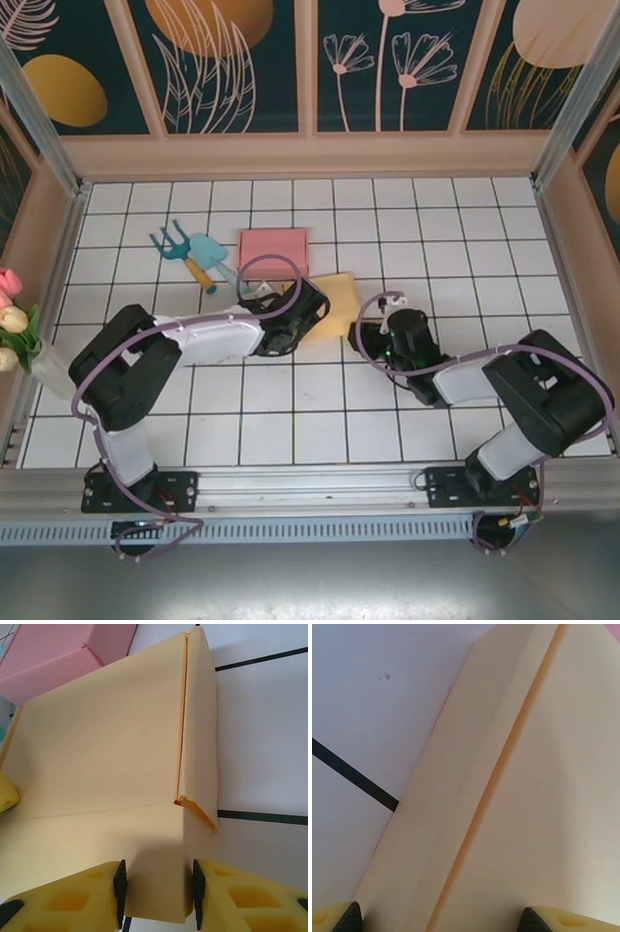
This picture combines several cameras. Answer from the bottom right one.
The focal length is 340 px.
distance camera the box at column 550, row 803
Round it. Approximately 9 cm.
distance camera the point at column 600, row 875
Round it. Approximately 10 cm.
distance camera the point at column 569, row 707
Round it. Approximately 9 cm.
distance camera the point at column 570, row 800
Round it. Approximately 9 cm.
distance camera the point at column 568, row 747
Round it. Approximately 9 cm.
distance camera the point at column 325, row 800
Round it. Approximately 9 cm.
